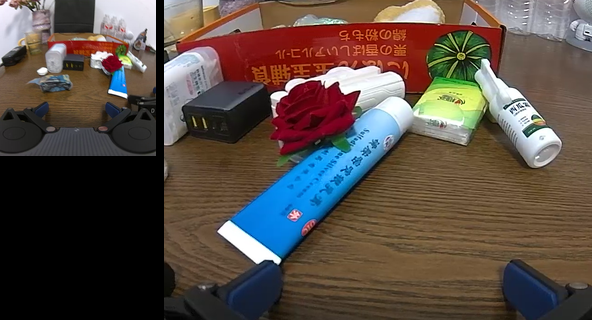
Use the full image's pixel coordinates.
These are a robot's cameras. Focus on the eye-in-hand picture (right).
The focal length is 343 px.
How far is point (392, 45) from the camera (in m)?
0.282
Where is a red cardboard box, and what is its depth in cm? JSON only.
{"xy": [347, 57], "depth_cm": 29.1}
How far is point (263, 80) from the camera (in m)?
0.302
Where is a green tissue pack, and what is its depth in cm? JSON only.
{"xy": [449, 119], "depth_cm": 24.2}
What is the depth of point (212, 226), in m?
0.181
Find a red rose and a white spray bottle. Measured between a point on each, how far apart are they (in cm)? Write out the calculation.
Red rose: at (313, 114), depth ~ 19.5 cm
White spray bottle: at (520, 120), depth ~ 22.2 cm
Gap in the image plane ~ 13.4 cm
Depth gap = 22.2 - 19.5 = 2.7 cm
Total distance = sqrt(gap in the image plane**2 + depth gap**2) = sqrt(13.4**2 + 2.7**2) = 13.7 cm
